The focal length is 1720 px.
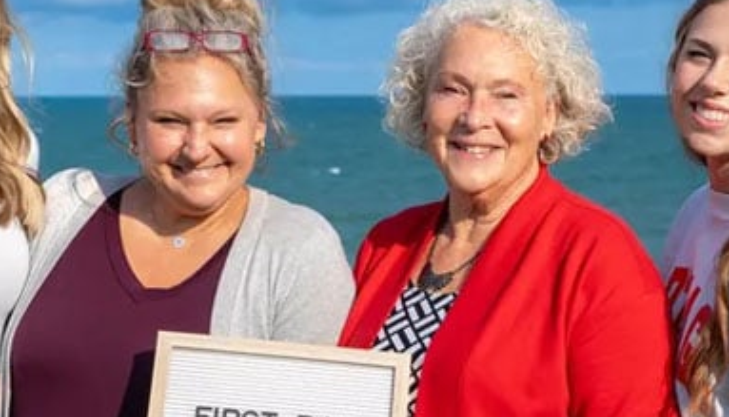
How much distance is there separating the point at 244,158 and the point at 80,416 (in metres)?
0.73

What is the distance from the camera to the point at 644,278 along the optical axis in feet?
12.9

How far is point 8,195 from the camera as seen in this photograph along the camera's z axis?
4.24 m

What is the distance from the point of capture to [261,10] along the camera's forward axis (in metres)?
4.25

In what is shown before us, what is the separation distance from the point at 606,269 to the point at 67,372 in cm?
130

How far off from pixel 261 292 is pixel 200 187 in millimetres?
294

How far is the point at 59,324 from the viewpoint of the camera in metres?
4.13

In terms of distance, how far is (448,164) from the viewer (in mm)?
4218

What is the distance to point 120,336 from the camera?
4.10 meters

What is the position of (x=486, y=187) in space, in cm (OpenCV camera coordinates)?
(30, -5, 418)

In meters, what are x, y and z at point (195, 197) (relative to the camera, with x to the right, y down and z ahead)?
(-0.41, -0.03, 4.15)

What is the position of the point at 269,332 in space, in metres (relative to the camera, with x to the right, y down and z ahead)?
(-0.23, 0.30, 4.13)

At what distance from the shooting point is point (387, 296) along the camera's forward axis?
430 centimetres

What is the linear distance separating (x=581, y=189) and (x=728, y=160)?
6239 centimetres

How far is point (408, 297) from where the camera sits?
4.27 metres

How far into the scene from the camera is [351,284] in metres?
4.22

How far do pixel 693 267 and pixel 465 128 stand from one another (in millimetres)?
645

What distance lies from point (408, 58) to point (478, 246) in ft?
1.73
